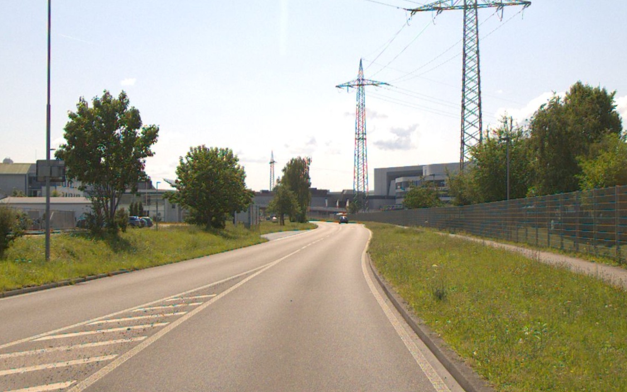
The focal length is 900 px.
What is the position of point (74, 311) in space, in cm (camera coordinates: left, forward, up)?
(409, 1546, -189)

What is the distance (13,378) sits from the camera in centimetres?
868

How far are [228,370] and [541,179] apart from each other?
50604 millimetres

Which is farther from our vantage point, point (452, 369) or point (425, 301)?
point (425, 301)

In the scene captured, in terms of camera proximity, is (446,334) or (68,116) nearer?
(446,334)

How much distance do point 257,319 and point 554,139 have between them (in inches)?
1739

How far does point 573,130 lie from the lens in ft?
178

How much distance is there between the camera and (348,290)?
18.9 meters

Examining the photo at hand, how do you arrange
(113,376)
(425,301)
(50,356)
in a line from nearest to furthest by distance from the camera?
(113,376)
(50,356)
(425,301)

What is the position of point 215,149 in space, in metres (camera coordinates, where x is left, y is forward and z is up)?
(8.66, 79.76, 3.94)

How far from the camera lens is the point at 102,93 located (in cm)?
4262

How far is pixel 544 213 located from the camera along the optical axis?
115 feet

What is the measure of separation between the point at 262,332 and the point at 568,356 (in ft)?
15.9

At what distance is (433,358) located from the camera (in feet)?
32.1

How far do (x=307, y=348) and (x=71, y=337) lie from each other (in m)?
3.27

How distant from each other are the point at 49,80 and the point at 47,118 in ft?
3.62

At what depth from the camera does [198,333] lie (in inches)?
477

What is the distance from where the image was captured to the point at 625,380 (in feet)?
23.8

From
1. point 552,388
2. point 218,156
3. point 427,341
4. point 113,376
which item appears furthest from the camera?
point 218,156

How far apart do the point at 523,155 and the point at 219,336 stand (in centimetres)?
4821

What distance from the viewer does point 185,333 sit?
1208 cm

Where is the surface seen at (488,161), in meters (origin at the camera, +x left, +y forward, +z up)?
(-12.00, 61.64, 2.22)
